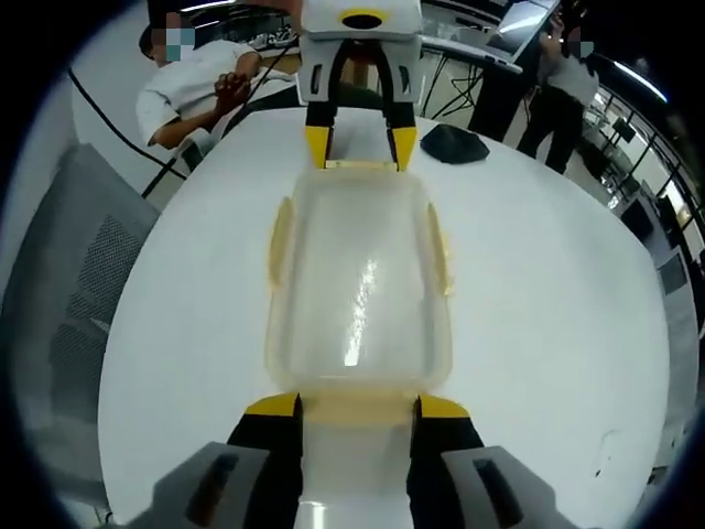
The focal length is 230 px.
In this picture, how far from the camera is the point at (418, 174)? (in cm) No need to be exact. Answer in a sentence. From the lens, the point at (418, 174) is about 23 centimeters away.
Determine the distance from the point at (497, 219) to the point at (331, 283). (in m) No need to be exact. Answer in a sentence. The straight-line distance between the point at (497, 219) and the point at (331, 283) is 0.19 meters.
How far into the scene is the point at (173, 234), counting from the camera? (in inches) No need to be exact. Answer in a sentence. The z-distance from the camera to the point at (173, 234) is 8 inches.
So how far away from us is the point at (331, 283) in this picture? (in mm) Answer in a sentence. The point at (331, 283) appears at a camera distance of 158 millimeters.
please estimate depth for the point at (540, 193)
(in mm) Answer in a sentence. In this image, the depth of the point at (540, 193) is roughly 239 millimeters.
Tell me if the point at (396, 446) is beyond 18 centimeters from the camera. no
